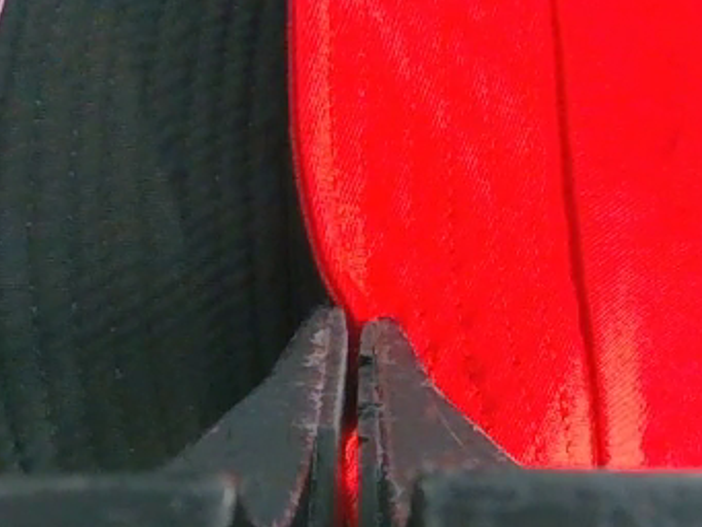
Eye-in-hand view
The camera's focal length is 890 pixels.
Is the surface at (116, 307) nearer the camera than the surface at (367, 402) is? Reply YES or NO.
NO

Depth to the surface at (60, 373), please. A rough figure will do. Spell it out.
one hundred forty-one millimetres

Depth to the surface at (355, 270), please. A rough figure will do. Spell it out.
one hundred forty-three millimetres

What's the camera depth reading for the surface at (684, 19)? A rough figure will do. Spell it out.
one hundred sixty-two millimetres

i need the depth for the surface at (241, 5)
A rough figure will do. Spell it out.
one hundred sixty millimetres

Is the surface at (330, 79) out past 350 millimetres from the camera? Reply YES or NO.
NO

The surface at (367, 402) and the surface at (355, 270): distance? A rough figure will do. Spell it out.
forty-two millimetres

